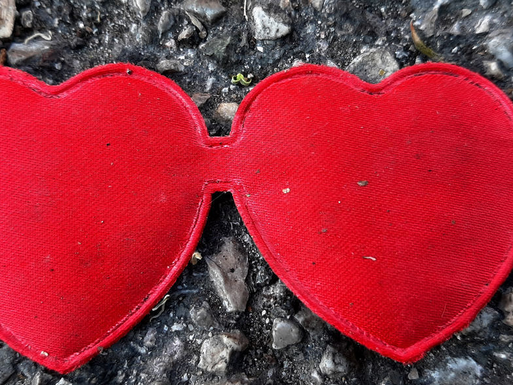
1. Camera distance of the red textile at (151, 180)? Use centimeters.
7.4 cm
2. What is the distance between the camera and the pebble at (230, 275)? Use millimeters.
76 mm
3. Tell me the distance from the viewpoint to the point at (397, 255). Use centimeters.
7.1 cm
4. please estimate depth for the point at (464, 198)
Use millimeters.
73 mm
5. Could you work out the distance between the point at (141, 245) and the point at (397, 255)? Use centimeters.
3.4 cm
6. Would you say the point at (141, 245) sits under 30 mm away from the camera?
No
